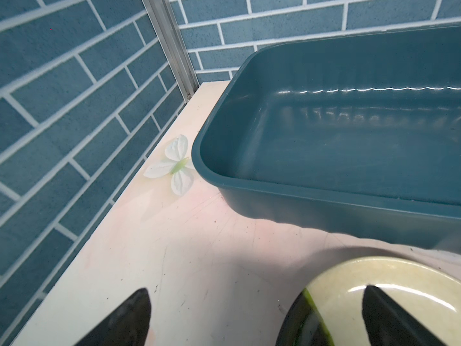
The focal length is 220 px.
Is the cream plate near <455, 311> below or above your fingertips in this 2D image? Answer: below
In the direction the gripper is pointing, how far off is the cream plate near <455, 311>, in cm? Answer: 2.6
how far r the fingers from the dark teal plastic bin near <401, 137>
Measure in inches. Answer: 9.4
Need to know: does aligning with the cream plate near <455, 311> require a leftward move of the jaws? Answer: no
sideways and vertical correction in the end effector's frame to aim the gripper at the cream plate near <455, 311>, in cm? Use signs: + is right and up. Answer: [13.4, -5.3]
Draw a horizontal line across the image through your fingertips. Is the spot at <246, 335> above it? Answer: no
